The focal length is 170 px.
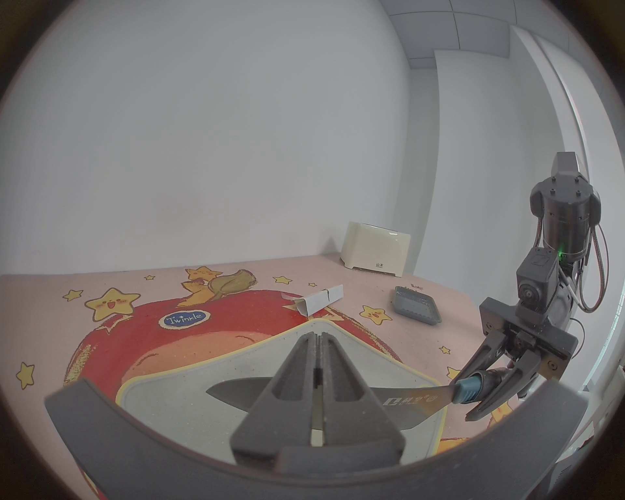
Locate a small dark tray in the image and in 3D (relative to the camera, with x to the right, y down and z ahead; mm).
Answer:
(416, 305), at (232, 125, 338)

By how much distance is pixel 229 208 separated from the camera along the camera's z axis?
361mm

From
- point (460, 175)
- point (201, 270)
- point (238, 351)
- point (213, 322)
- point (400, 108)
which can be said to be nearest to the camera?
point (238, 351)

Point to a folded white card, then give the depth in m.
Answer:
(319, 300), 0.275 m

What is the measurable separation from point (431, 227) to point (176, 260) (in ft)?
4.817

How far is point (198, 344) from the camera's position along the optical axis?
5.69 inches

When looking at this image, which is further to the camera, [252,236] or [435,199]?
[435,199]

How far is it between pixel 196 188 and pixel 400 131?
5.220 ft

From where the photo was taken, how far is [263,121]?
0.352 metres

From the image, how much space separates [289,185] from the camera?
48.2 cm

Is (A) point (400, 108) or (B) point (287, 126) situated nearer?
(B) point (287, 126)

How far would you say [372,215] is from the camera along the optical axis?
1.048 meters

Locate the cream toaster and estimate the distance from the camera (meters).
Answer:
[377, 248], 0.561 meters

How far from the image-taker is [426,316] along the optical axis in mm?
287

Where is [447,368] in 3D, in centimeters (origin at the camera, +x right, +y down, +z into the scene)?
(18.1, 16.1, 16.1)

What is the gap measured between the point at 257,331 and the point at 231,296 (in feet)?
0.307

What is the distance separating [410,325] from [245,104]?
0.581m

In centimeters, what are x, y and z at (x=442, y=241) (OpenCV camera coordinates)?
(98.6, -6.0, 110.8)

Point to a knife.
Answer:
(404, 400)

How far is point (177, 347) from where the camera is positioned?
0.130 meters

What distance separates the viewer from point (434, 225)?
112.9 centimetres
